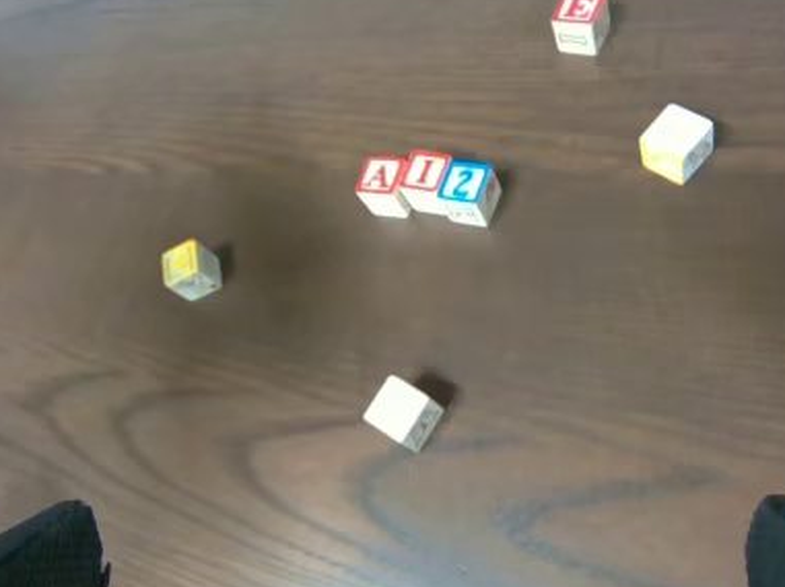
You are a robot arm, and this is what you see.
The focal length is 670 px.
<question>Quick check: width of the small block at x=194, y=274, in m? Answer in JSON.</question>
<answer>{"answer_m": 0.042}</answer>
